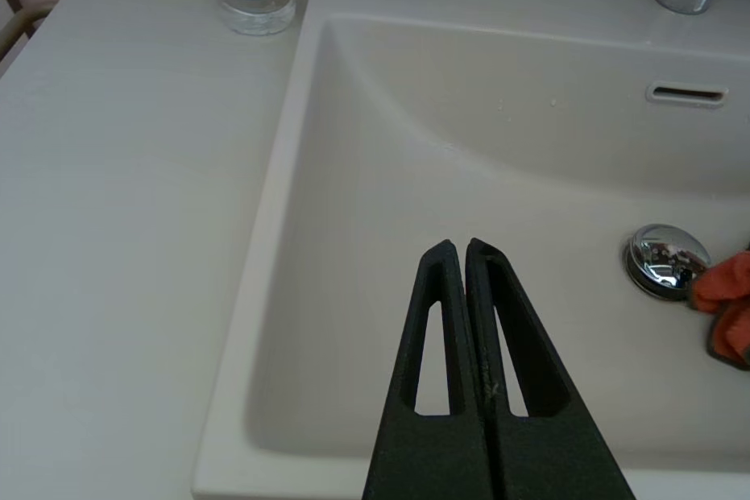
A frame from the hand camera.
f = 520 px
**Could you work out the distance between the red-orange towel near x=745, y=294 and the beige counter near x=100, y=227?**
0.453 meters

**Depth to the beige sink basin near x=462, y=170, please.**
0.452 meters

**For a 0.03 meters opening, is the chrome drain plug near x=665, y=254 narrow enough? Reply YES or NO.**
NO

